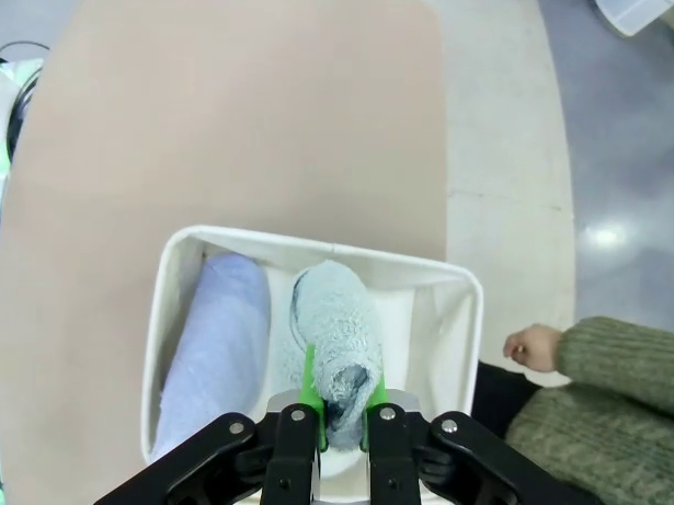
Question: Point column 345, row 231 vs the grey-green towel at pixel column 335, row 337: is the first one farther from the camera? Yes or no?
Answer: Yes.

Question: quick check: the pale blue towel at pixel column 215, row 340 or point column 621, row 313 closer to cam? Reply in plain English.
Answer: Comparing the pale blue towel at pixel column 215, row 340 and point column 621, row 313, the smaller distance from the camera belongs to the pale blue towel at pixel column 215, row 340.

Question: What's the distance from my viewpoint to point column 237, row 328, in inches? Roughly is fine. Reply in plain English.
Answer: Relative to the camera, point column 237, row 328 sits at a depth of 14 inches.

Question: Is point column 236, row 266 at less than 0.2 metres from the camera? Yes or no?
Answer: No.

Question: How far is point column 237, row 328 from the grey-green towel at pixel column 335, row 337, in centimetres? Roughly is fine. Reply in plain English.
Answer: The estimated distance from the grey-green towel at pixel column 335, row 337 to point column 237, row 328 is 24 centimetres.

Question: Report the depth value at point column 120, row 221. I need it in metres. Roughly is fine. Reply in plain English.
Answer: The distance from the camera to point column 120, row 221 is 0.43 metres.

